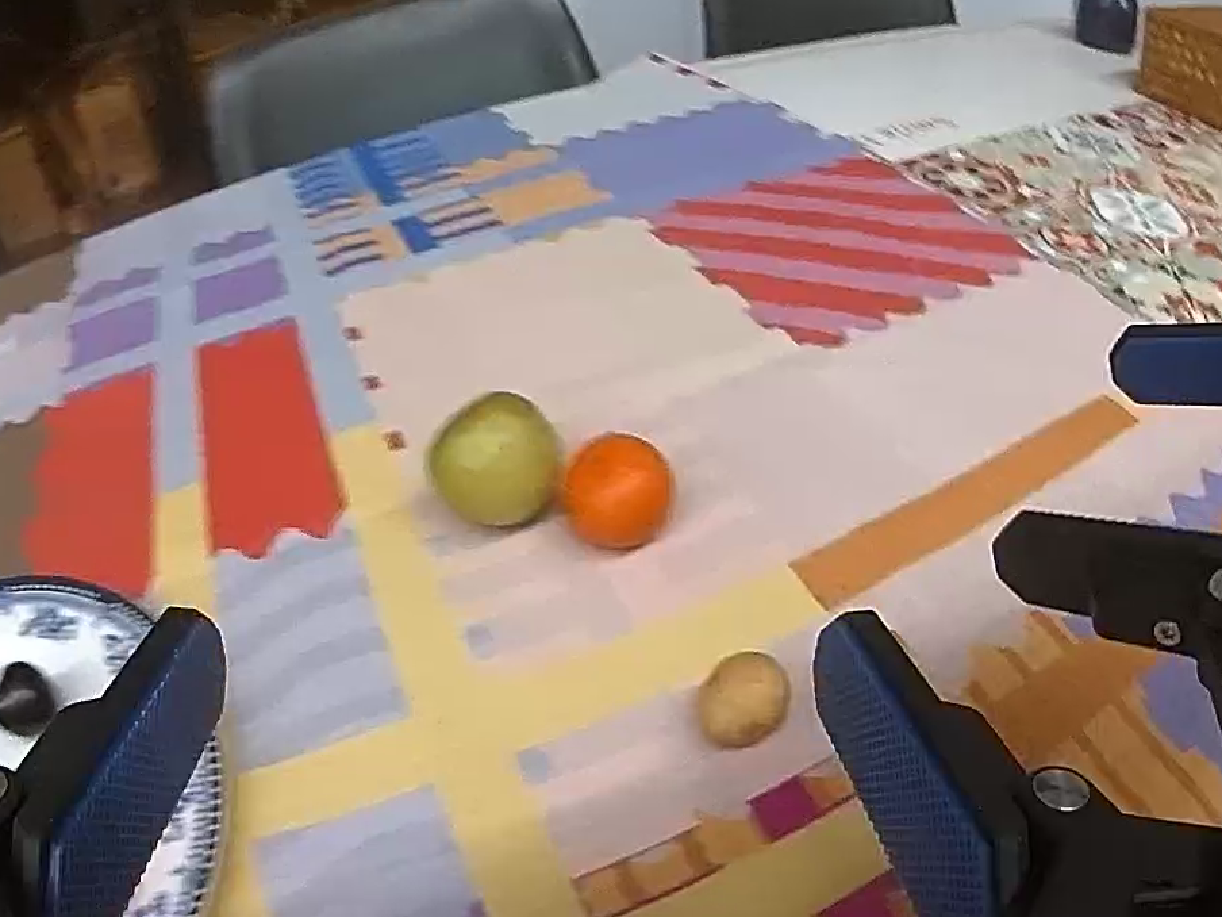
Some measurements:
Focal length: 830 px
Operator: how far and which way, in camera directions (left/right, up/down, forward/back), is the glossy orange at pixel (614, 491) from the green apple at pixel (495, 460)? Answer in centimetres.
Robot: right by 4.1 cm, down by 1.0 cm and back by 0.9 cm
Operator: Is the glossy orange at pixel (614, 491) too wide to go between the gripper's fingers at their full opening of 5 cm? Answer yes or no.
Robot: no
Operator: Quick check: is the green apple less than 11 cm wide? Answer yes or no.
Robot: yes
